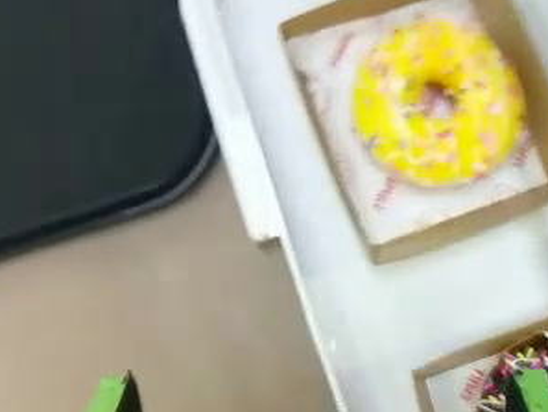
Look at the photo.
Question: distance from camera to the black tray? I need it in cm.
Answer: 37.2 centimetres.

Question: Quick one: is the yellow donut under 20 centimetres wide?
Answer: Yes.

